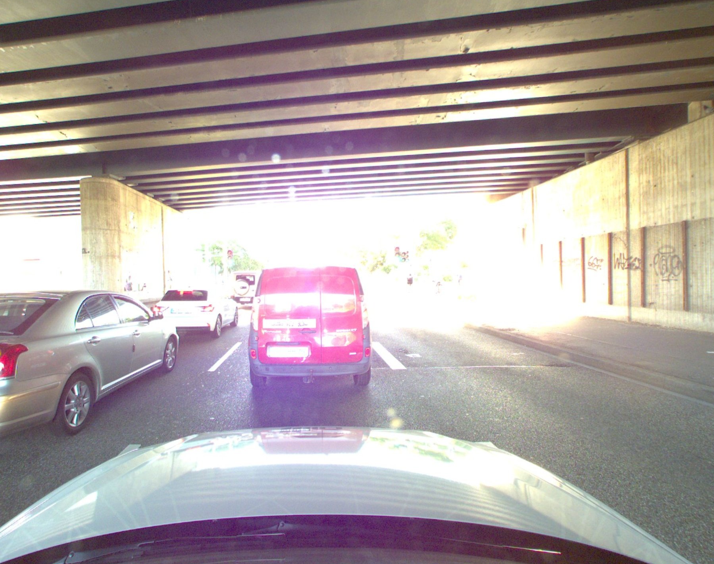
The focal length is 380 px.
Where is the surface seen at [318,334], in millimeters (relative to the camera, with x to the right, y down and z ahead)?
(-564, 697, 5173)

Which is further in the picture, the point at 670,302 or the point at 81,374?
the point at 670,302

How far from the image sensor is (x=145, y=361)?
5.24m

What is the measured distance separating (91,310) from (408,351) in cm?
593

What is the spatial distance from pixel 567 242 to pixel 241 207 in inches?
557

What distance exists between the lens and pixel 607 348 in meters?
7.83

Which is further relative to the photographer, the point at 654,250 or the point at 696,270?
the point at 654,250

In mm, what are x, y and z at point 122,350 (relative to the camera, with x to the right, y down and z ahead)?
(-2963, 851, 4452)

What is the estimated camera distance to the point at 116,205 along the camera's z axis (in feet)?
38.6

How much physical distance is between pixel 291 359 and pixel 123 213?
34.7 ft

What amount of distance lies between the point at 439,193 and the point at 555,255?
20.8 feet

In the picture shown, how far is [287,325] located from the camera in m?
5.11

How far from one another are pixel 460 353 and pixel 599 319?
20.2 ft

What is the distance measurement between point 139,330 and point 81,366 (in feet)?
4.35

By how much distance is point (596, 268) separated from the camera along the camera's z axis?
12.5m

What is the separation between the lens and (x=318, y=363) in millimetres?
5144

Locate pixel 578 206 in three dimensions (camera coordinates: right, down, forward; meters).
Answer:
(6.76, -2.33, 13.16)

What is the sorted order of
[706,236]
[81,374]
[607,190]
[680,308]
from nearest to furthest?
[81,374], [706,236], [680,308], [607,190]

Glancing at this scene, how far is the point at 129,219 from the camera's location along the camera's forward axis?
12.7 m

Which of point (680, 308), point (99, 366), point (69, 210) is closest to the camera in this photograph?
point (99, 366)

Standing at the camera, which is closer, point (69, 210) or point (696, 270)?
point (696, 270)

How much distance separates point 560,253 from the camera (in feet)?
46.2

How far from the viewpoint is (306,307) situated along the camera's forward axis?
16.9 ft
